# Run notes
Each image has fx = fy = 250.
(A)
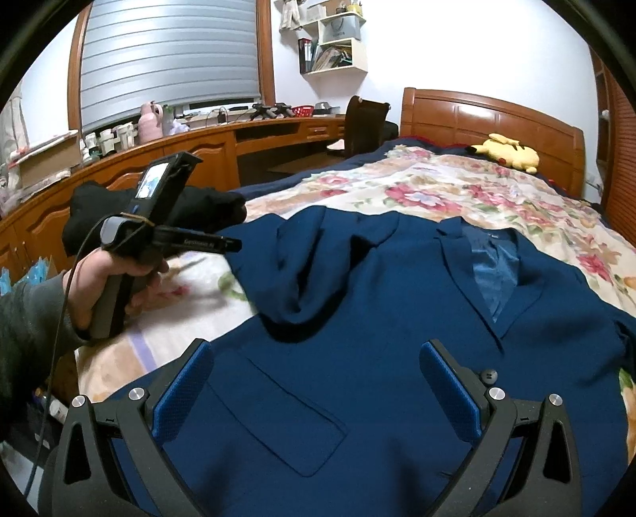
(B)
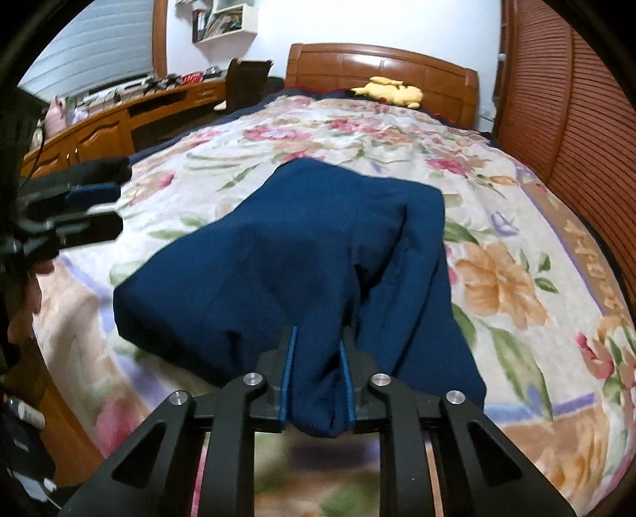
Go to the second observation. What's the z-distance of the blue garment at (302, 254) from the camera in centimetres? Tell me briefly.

14.5 cm or so.

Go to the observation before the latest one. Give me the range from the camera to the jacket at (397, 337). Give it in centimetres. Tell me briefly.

21.3 cm, roughly.

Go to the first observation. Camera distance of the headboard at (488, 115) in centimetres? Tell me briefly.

Maybe 105.6 cm.

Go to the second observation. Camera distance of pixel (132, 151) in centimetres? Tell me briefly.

Roughly 92.3 cm.

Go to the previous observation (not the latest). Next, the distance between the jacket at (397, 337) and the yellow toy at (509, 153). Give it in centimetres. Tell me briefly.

I'd say 145.2 cm.

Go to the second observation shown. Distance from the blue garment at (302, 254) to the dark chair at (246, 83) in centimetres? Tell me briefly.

My estimate is 143.2 cm.

